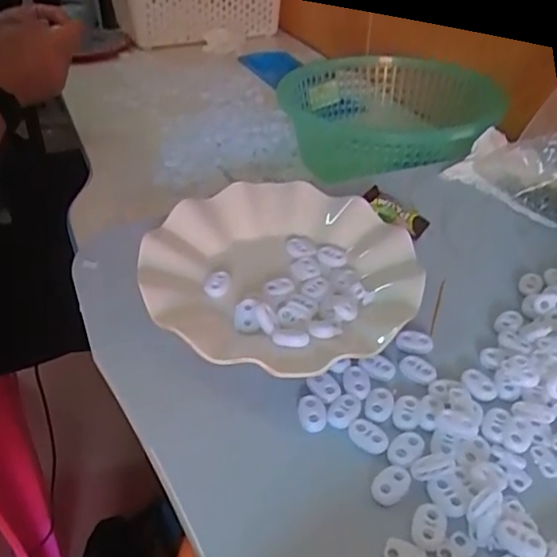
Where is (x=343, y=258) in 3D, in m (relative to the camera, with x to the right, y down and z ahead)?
(0.045, -0.014, 0.412)

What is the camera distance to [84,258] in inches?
16.34

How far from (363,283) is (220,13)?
0.628 metres

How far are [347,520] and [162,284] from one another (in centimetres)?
18.1

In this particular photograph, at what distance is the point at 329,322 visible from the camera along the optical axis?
36.3 cm

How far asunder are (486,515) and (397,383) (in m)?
0.088

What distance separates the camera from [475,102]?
67.5cm

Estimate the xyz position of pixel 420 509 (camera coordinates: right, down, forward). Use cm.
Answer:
(6.7, 10.9, 28.2)

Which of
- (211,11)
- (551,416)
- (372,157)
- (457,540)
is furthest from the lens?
(211,11)

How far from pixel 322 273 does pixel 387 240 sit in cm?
5.1

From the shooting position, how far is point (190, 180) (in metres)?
0.645

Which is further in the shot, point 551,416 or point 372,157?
point 372,157

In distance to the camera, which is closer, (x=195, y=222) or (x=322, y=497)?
(x=322, y=497)

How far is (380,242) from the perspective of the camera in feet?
1.362

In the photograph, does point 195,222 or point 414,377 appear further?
point 195,222

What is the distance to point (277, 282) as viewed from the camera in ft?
1.282

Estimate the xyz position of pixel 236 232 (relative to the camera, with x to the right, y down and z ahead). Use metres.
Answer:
(-0.030, -0.033, 0.427)

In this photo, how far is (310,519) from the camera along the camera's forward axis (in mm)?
291

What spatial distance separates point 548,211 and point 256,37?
0.600m

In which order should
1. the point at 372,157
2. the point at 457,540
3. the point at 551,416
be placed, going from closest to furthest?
the point at 457,540
the point at 551,416
the point at 372,157

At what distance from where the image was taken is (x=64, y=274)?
0.743 metres

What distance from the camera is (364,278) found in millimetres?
396

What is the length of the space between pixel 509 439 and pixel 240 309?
0.166 meters
